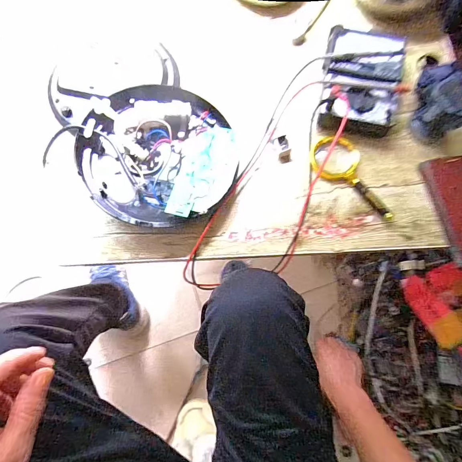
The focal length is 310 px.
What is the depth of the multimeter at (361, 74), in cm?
46.9
